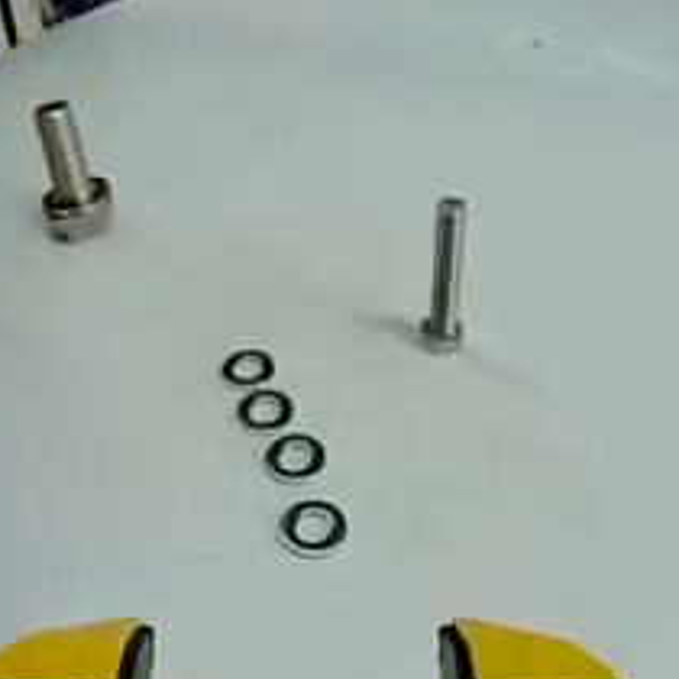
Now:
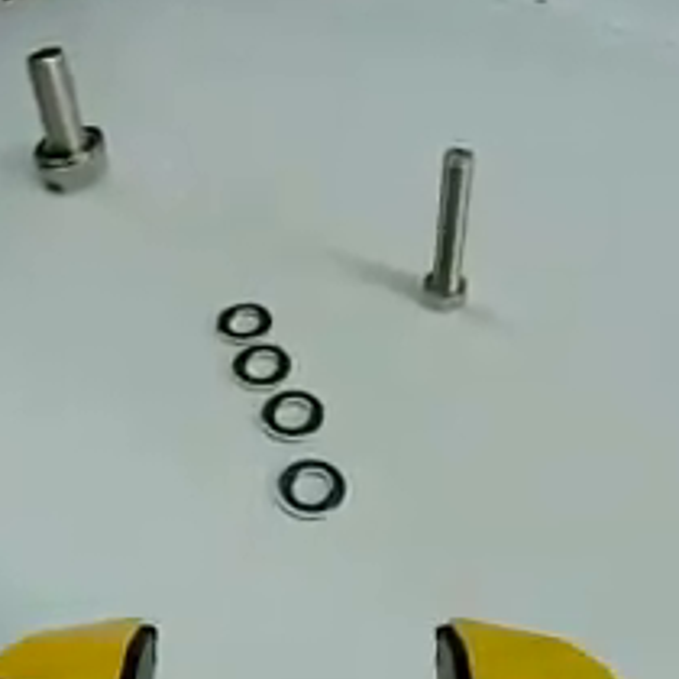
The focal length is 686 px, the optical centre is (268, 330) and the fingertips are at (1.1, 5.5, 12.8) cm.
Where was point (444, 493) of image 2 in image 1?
[442, 529]
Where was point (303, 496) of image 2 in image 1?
[305, 535]
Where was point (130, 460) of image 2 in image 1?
[137, 501]
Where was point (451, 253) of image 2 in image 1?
[446, 299]
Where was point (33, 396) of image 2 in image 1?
[42, 440]
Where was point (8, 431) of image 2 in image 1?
[17, 473]
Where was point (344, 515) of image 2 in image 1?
[345, 553]
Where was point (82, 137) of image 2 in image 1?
[89, 188]
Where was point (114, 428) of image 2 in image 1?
[121, 471]
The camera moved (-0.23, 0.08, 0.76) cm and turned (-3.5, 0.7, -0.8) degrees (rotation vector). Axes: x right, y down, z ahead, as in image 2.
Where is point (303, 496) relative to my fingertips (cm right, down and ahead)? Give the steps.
In image 1: (305, 535)
Lens distortion: small
Corrected for the turn = (305, 535) rotated by (3.5, -0.7, 0.8) degrees = (294, 490)
Disparity in x = 294 - 303 = -9 px, too small to triangulate
Estimated depth ≈ 19.2 cm
Right of the camera ≈ 1.0 cm
Down from the camera ≈ 4.8 cm
From the fingertips = (right, down, depth) - fingertips = (1.0, 4.8, 19.2) - (1.1, 5.5, 12.8) = (-0.1, -0.7, 6.4) cm
If I closed now, would that point be between the fingertips? no
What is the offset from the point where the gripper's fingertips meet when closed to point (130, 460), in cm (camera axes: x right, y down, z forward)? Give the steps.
In image 1: (137, 501)
Lens distortion: small
Corrected for the turn = (137, 501) rotated by (3.5, -0.7, 0.8) degrees = (128, 456)
Disparity in y = 456 - 460 = -4 px, too small to triangulate
Estimated depth ≈ 20.7 cm
Right of the camera ≈ -4.3 cm
Down from the camera ≈ 4.0 cm
From the fingertips = (right, down, depth) - fingertips = (-4.3, 4.0, 20.7) - (1.1, 5.5, 12.8) = (-5.4, -1.5, 7.9) cm
If I closed now, would that point be between the fingertips? no
